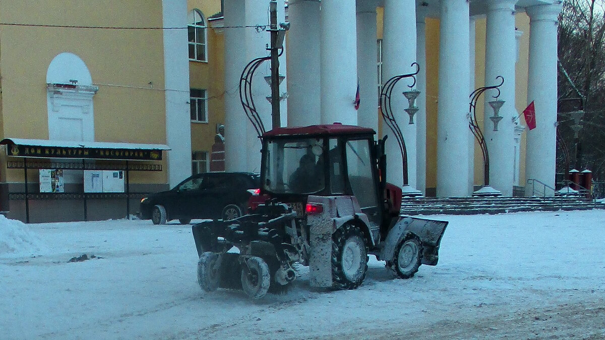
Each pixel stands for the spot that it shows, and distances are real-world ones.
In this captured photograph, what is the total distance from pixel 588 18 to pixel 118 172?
116 feet

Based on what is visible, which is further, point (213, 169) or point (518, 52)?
point (518, 52)

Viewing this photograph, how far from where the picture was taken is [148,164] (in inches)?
1089

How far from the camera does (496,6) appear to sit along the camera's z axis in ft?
104

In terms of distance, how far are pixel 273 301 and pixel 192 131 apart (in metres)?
25.4

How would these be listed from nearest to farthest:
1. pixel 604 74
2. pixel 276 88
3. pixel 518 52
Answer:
1. pixel 276 88
2. pixel 518 52
3. pixel 604 74

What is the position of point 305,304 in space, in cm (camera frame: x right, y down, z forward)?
(3, 163, 856)

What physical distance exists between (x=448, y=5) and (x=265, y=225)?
907 inches

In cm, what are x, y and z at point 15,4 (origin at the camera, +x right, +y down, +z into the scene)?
(-978, -564, 2408)

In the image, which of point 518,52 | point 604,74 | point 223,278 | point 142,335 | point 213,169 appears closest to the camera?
point 142,335

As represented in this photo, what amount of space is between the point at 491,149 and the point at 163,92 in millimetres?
14808

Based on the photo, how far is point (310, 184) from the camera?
9.47 m

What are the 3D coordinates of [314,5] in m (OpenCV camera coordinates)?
(0.54, -7.25, 31.12)

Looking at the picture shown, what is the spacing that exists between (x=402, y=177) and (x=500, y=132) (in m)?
6.37

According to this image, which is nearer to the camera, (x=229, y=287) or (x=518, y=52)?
(x=229, y=287)

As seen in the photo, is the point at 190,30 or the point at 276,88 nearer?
the point at 276,88

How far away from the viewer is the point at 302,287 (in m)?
9.72

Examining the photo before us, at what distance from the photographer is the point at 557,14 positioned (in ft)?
114

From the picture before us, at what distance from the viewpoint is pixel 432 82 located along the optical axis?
38.3 metres

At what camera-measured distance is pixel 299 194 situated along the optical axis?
9500 mm

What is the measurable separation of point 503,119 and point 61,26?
1897cm

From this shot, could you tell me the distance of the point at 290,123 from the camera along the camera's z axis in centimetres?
3225

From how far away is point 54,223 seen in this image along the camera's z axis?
924 inches
